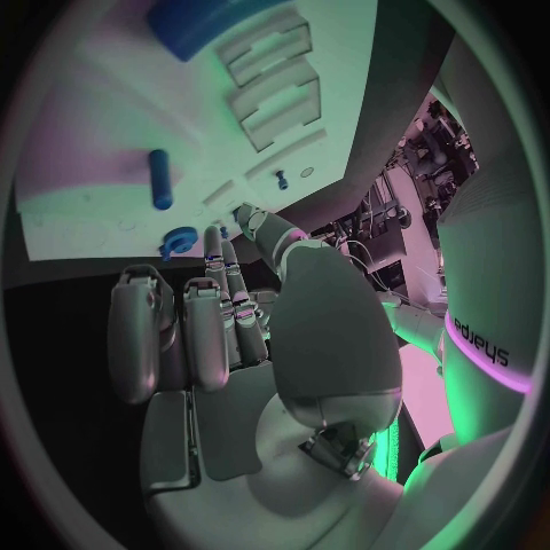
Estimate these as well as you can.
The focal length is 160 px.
Question: What's the camera depth reading for pixel <213, 142>?
Answer: around 0.117 meters

Question: Work out how far pixel <215, 209> is from the camera's viewpoint.
Answer: around 0.216 meters

Question: Does pixel <385, 229> or pixel <222, 114> sit farther from the camera?
Answer: pixel <385, 229>

